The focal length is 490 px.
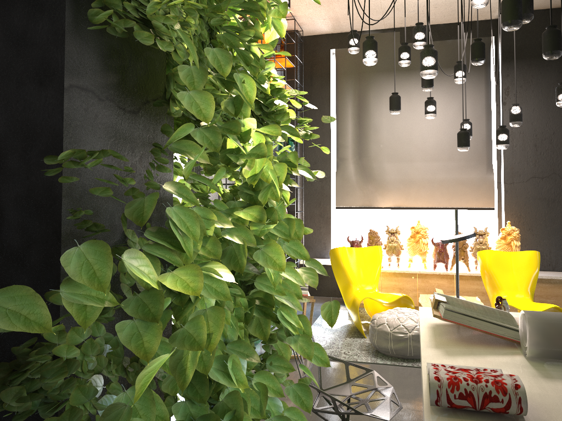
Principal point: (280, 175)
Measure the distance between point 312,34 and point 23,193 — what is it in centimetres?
678

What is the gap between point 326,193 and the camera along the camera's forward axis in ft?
23.7

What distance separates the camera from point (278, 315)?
3.64 ft

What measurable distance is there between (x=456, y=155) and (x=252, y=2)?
6.07 meters

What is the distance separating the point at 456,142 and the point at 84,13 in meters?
6.39

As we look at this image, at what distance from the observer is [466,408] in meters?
1.50

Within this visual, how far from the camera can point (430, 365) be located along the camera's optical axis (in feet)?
6.30

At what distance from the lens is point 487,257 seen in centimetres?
539

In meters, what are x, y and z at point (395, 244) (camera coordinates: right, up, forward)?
(1.49, -0.90, 6.30)

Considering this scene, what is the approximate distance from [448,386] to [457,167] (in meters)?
5.65

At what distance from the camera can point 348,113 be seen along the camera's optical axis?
719 cm

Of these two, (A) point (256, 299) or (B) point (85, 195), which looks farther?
(A) point (256, 299)

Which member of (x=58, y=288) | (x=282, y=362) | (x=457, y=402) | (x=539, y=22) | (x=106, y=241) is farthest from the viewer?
(x=539, y=22)

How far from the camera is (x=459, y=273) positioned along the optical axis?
609 cm

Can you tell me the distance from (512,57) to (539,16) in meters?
0.62

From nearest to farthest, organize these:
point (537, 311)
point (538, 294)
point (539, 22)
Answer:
point (537, 311) < point (538, 294) < point (539, 22)

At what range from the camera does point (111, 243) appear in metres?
1.17

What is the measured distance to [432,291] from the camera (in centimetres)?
620

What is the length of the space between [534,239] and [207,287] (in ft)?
21.2

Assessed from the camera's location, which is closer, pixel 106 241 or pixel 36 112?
pixel 36 112

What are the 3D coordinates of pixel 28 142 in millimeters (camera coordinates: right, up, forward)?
(-536, 70, 1031)

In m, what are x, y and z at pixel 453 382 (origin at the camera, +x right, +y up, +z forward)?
(0.54, -0.65, 1.52)

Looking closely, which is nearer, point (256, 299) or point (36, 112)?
point (36, 112)
